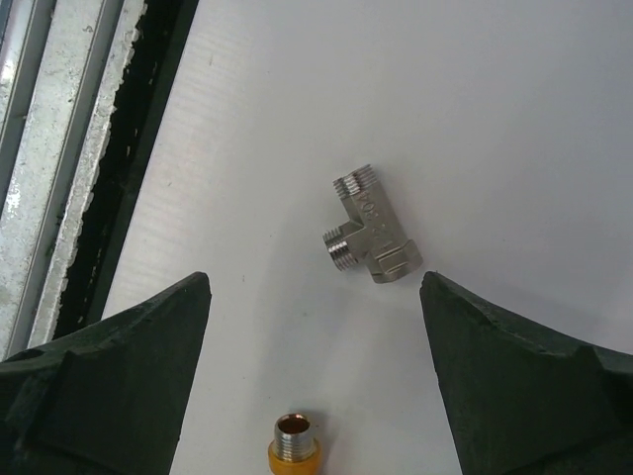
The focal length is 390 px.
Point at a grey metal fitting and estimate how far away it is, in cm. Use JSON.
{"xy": [372, 237], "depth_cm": 18.0}
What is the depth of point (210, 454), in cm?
21.4
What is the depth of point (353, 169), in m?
0.19
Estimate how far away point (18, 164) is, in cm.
19.1
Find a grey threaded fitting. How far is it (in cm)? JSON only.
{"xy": [293, 442], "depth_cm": 19.1}
